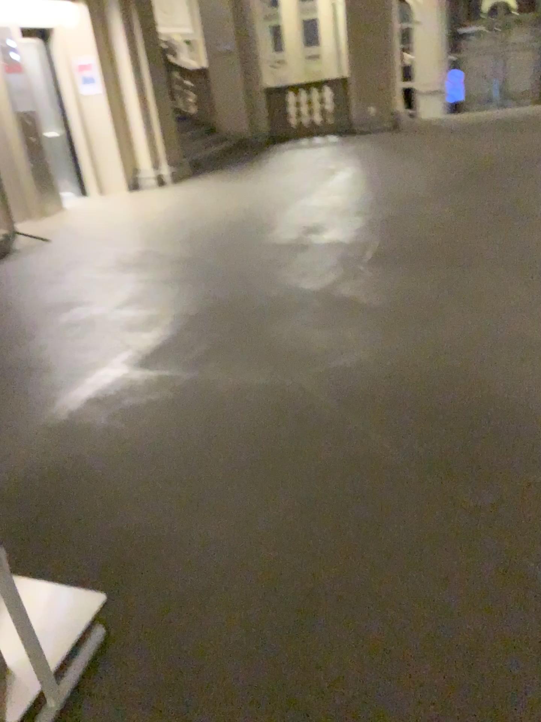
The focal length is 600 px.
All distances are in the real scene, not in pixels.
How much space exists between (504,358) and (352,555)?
1.38 metres

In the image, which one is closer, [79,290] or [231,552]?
[231,552]

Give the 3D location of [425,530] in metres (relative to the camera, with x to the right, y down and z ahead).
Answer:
(0.46, 0.52, 1.78)

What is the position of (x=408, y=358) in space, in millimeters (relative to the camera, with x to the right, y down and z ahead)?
(647, 23, 2807)

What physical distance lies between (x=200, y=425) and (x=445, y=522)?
109 centimetres

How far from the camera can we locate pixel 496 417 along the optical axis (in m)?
2.27

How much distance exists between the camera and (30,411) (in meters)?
2.83

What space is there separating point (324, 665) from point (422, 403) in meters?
1.24

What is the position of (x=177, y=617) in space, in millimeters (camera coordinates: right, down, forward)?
(-245, 705, 1614)

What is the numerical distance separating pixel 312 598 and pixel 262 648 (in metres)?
0.20

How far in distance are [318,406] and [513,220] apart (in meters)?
3.11

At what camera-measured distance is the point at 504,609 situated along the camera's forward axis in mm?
1508

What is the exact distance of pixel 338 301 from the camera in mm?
3594

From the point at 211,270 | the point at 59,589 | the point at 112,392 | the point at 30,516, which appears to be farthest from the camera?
the point at 211,270

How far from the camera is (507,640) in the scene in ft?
4.68

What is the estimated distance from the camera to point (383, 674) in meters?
1.38

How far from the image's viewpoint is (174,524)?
1957mm

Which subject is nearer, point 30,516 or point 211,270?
point 30,516

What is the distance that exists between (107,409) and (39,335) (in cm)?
129

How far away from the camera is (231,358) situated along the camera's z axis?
3070 mm

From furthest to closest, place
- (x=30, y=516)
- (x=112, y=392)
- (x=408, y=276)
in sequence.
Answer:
(x=408, y=276), (x=112, y=392), (x=30, y=516)

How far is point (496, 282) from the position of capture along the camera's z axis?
3570mm

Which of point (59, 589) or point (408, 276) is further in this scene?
point (408, 276)
